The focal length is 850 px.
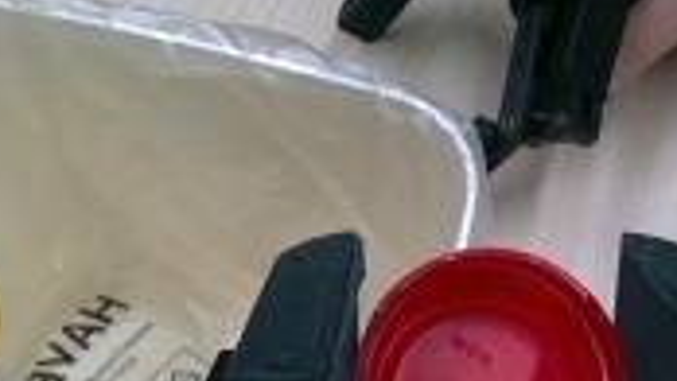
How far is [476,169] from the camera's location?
175 millimetres

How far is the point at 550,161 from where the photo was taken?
13.98 inches

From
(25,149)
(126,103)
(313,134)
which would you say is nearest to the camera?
(313,134)

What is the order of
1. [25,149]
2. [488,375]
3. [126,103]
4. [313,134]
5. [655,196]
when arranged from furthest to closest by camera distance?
[655,196] > [25,149] > [126,103] > [313,134] > [488,375]

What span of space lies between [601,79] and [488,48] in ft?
0.34

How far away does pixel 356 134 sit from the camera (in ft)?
0.66

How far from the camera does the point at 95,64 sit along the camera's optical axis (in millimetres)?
221

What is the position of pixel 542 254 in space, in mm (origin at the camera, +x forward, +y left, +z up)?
(329, -81, -26)

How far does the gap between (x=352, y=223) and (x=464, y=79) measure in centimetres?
18.4

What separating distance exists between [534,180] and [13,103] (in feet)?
0.67

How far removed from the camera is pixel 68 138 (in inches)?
9.68

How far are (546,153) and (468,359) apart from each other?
27.4 centimetres

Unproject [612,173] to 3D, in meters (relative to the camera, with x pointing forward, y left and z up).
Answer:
(0.349, -0.116, 0.007)

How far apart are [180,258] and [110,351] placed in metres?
0.06

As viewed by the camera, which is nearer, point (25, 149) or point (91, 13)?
point (91, 13)

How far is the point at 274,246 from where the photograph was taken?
0.828 feet

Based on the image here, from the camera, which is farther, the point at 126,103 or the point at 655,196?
the point at 655,196

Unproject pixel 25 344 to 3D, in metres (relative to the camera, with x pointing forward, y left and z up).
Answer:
(0.289, 0.104, -0.052)

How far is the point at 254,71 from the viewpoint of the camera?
0.20 m

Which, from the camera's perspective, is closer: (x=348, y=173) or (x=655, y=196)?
(x=348, y=173)

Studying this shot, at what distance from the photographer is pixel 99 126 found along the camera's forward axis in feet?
0.78

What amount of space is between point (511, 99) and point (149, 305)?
0.491ft

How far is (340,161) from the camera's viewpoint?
0.21 meters
